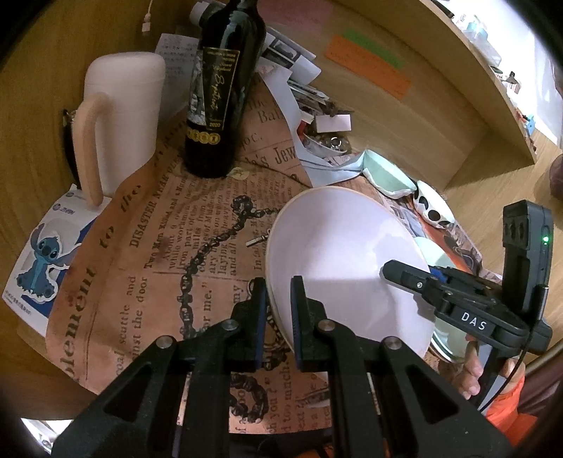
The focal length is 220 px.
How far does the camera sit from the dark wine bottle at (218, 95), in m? Approx. 0.19 m
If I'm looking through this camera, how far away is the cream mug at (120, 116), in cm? Approx. 12 cm
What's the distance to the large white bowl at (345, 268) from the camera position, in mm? Approx. 191 mm
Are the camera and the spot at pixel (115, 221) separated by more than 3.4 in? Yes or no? Yes
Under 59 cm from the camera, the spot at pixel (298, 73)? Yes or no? Yes
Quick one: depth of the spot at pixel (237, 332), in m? Approx. 0.07 m
